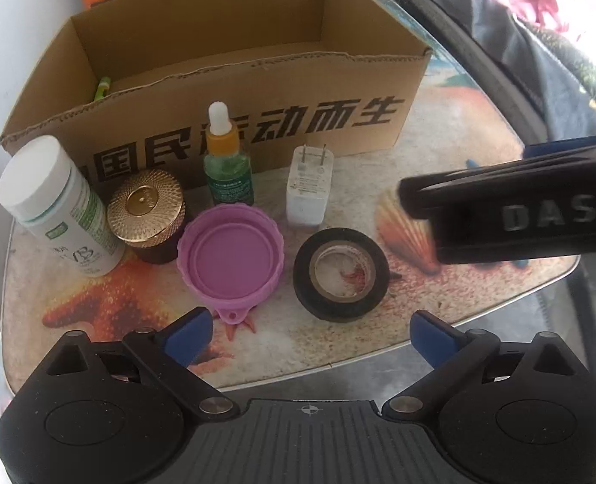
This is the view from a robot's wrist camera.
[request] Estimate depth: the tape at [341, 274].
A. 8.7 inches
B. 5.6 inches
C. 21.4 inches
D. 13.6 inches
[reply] A
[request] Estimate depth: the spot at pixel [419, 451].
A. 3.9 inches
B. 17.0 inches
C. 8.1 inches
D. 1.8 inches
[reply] D
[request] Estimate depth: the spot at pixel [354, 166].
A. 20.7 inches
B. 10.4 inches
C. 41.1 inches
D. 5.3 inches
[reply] B
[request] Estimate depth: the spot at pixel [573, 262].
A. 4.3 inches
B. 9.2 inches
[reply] B
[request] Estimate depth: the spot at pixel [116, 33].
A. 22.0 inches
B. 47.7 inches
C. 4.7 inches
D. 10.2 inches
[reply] D
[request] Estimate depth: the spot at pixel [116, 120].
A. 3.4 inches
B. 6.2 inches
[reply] B
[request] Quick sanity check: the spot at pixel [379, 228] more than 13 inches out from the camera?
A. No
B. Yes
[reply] A
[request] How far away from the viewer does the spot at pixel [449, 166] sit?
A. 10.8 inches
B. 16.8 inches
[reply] A
